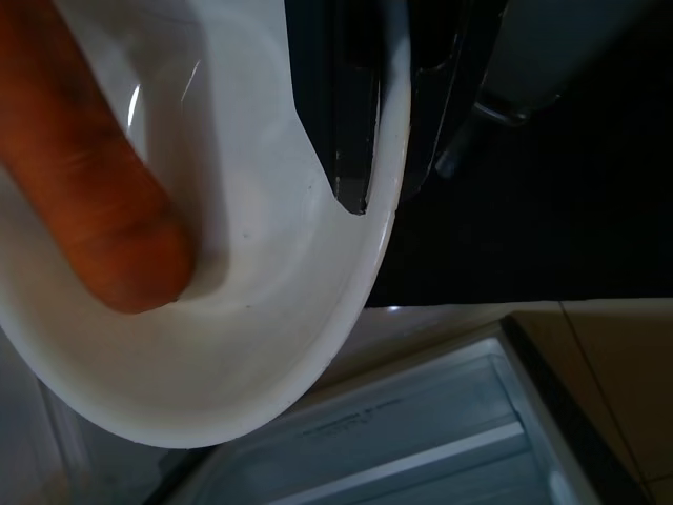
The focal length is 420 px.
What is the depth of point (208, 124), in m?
0.141
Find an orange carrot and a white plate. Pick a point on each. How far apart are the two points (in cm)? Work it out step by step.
Orange carrot: pixel (95, 199), depth ≈ 12.2 cm
White plate: pixel (264, 317), depth ≈ 12.6 cm
Difference in the image plane ≈ 6.1 cm
Depth difference = 12.6 - 12.2 = 0.4 cm
Distance = √(difference in the image plane² + depth difference²) = √(6.1² + 0.4²) = 6.1 cm
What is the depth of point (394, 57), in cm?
6.5
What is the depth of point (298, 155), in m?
0.124
